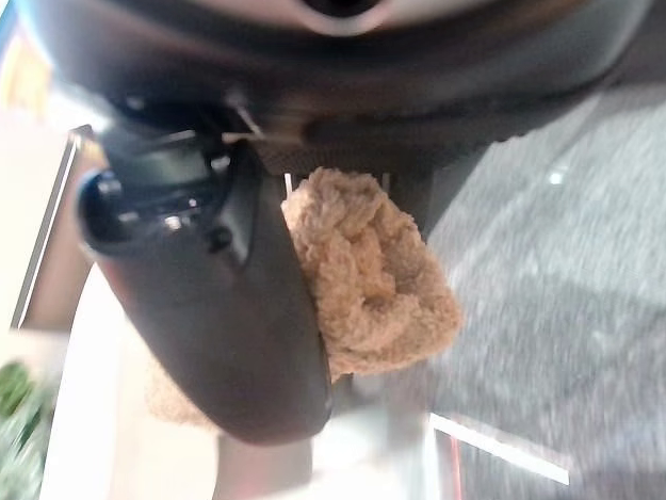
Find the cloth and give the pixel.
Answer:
[368,275]

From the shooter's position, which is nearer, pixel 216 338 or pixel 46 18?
pixel 46 18

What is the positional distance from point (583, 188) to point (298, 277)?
0.181m

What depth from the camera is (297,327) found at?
7.7 cm

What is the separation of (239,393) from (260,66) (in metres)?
0.069

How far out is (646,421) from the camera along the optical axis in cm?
14.0

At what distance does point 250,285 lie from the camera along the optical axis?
0.209 feet

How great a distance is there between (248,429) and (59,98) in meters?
0.083

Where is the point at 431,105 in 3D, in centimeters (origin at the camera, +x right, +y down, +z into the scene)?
(2.0, -2.9, 6.6)

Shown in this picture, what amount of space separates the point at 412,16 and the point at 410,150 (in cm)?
3.6

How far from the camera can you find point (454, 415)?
14.0cm

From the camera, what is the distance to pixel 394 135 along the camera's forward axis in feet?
0.245

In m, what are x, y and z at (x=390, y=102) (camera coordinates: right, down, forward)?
(0.011, -0.028, 0.063)

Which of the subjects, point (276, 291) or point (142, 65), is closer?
point (142, 65)

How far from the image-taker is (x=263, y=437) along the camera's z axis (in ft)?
0.288

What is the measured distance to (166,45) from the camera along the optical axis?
41 millimetres

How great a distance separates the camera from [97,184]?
58 millimetres
